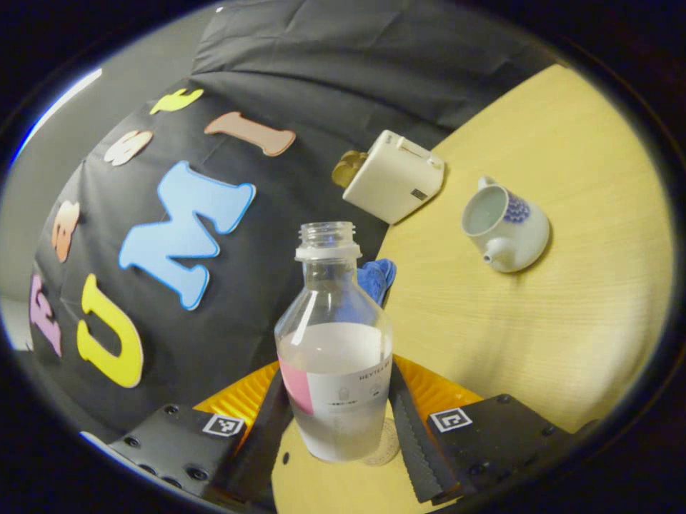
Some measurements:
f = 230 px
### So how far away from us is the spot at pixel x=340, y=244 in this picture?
The scene depth at the spot at pixel x=340, y=244 is 11.0 centimetres.

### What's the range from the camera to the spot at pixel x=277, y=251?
The depth of the spot at pixel x=277, y=251 is 55.8 centimetres.

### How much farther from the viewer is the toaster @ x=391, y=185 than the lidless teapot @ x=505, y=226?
The depth of the toaster @ x=391, y=185 exceeds that of the lidless teapot @ x=505, y=226 by 29.7 centimetres.

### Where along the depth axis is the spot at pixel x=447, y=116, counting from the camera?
The distance between the lens and the spot at pixel x=447, y=116 is 51.9 centimetres.

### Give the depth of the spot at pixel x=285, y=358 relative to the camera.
The z-distance from the camera to the spot at pixel x=285, y=358 is 10.0 centimetres.

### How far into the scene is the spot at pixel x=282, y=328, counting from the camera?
The spot at pixel x=282, y=328 lies at roughly 10.8 centimetres from the camera.

